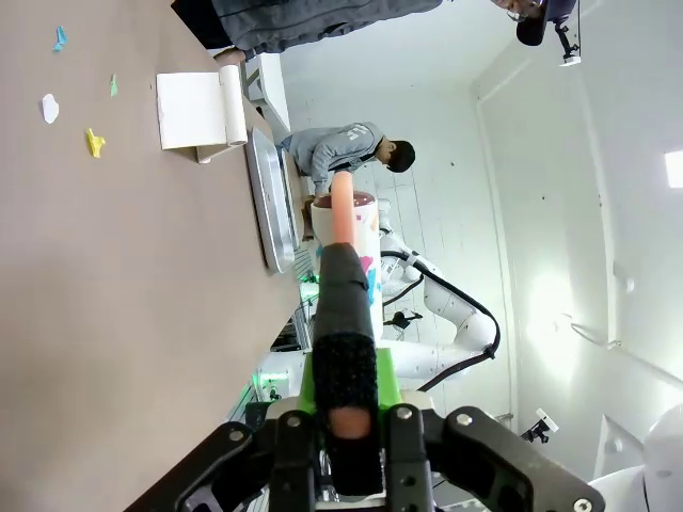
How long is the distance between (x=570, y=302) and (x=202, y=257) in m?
3.080

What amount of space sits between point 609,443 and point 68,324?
3.205 metres

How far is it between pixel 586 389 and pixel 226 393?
306.2cm

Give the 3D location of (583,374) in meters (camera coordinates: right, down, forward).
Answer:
(1.906, 0.805, 2.671)

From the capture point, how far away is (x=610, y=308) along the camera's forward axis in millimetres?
2276

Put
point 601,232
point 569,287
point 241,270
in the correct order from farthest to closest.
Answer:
point 569,287 > point 601,232 > point 241,270

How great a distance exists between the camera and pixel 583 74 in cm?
207.8

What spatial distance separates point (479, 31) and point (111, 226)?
352.8cm

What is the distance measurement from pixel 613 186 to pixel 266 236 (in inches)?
92.00

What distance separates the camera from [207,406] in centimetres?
43.2

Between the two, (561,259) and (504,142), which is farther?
(504,142)

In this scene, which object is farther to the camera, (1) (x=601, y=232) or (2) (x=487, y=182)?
(2) (x=487, y=182)

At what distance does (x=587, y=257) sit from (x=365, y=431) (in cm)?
299.5

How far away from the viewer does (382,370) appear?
129 millimetres

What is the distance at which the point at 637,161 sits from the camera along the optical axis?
1801 mm

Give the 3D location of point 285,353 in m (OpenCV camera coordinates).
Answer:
(-0.197, 0.240, 1.165)

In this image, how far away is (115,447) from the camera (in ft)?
0.795

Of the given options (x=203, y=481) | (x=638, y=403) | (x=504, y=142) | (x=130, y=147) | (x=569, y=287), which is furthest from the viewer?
(x=504, y=142)

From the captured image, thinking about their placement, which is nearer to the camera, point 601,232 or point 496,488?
point 496,488

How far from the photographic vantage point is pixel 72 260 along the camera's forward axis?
23.5 centimetres

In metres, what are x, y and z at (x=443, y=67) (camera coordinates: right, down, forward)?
(0.969, -2.138, 3.486)

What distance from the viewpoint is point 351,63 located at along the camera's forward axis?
11.120 ft

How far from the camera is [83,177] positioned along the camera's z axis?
0.840 ft
